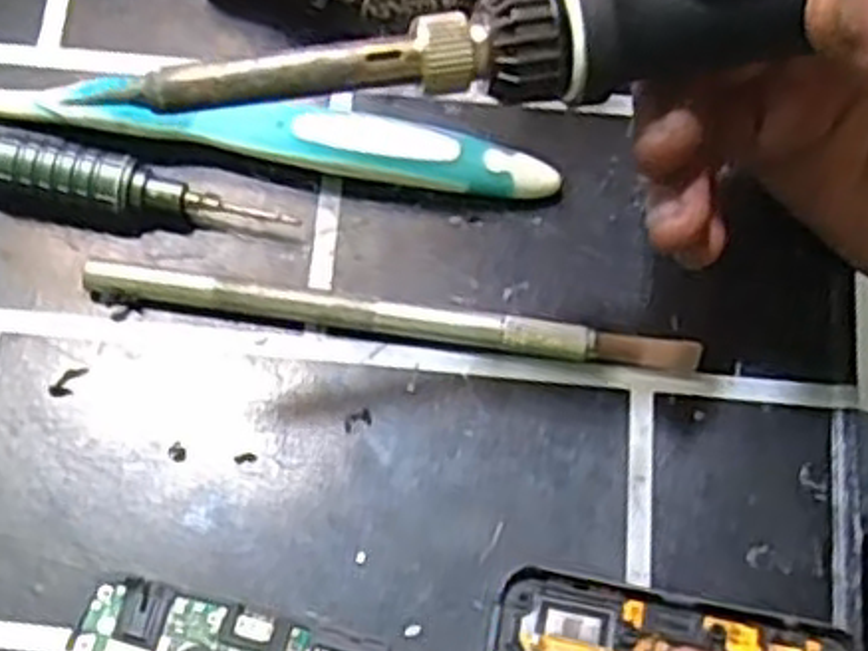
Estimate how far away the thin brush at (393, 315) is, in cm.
26.4
